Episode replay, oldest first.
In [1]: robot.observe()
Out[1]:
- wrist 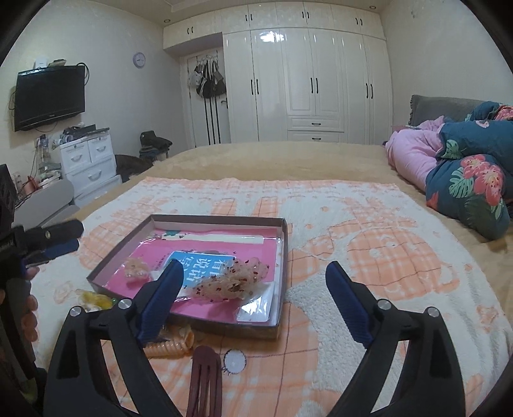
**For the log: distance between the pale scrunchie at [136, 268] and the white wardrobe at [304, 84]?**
276.9 cm

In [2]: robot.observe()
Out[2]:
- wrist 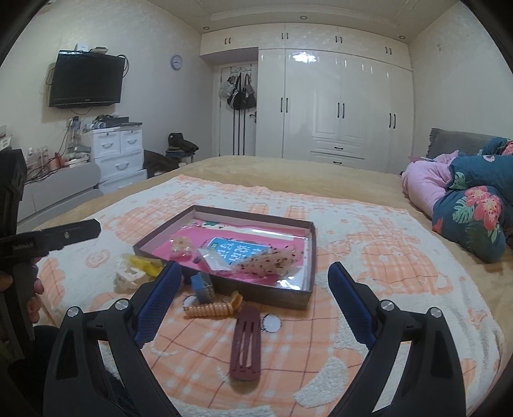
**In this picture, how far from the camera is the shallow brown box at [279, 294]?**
24.5 cm

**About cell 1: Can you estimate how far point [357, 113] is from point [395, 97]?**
69.3 cm

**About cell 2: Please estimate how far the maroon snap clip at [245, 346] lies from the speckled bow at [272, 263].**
13.9 cm

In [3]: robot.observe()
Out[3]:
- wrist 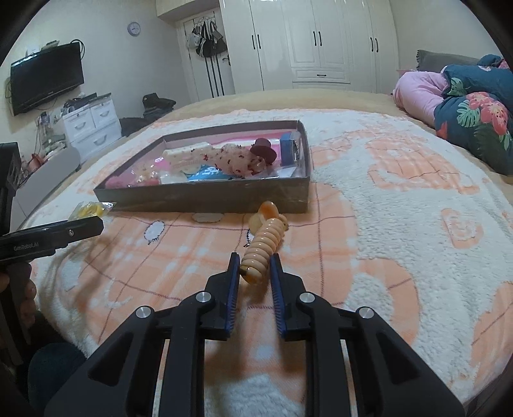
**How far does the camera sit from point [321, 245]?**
15.0 cm

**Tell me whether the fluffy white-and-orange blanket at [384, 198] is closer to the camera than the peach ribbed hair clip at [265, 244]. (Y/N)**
N

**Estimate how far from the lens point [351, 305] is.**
10.5 cm

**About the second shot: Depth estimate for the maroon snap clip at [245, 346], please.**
18.2 cm

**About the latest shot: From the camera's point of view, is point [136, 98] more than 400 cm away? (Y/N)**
N

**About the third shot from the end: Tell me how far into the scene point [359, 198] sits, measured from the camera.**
51.1 cm

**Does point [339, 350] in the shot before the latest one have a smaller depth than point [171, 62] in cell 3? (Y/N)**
Y

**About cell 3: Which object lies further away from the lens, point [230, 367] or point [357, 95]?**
point [357, 95]

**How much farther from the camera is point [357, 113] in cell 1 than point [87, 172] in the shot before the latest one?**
120.2 cm

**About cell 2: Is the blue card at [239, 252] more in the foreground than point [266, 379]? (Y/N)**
N

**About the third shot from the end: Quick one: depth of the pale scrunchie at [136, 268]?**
27.1 cm

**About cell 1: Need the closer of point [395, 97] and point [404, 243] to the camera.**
point [404, 243]

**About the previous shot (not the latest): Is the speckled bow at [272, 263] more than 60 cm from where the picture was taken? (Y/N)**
N

